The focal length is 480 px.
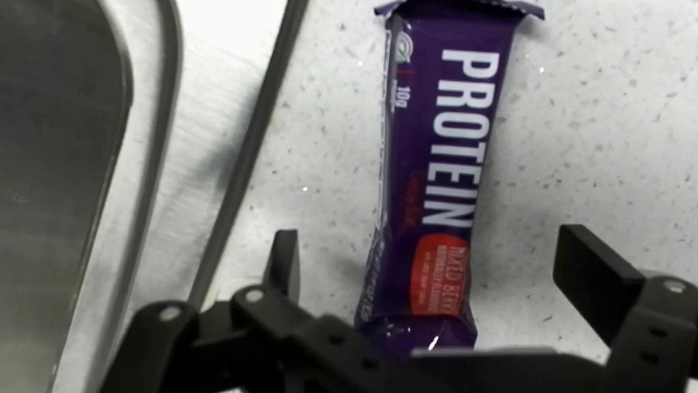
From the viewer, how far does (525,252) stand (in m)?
0.184

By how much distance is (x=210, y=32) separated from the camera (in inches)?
6.25

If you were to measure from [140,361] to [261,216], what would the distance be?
9.7 cm

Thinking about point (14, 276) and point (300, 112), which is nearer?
point (300, 112)

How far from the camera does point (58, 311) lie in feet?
1.165

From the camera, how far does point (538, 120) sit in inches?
6.54

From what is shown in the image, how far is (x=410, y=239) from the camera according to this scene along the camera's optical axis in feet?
0.555

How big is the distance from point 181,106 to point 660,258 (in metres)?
0.185

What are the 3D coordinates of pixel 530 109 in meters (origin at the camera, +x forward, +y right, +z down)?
(0.165, 0.062, -0.030)

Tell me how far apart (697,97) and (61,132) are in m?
0.336

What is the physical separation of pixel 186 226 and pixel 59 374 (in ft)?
0.344

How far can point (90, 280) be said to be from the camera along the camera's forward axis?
7.85 inches

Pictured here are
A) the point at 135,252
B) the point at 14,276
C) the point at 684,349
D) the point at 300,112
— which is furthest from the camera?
the point at 14,276

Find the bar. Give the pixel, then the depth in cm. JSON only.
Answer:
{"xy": [438, 170], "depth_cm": 16.1}

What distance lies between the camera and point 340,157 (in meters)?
0.174

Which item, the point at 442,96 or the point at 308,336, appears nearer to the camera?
the point at 308,336

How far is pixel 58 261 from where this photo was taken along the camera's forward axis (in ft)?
1.117

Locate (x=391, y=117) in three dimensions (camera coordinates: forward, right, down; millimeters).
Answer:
(159, 14, -26)
